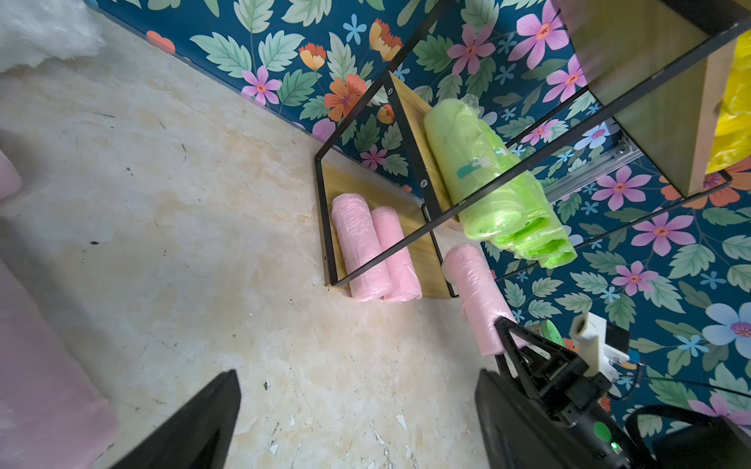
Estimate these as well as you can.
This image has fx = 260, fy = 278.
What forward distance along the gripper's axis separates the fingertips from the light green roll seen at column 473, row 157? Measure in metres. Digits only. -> 0.182
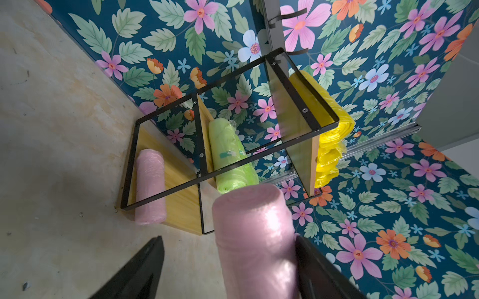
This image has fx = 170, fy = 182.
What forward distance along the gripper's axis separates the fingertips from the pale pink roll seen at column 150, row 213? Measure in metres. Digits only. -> 0.157
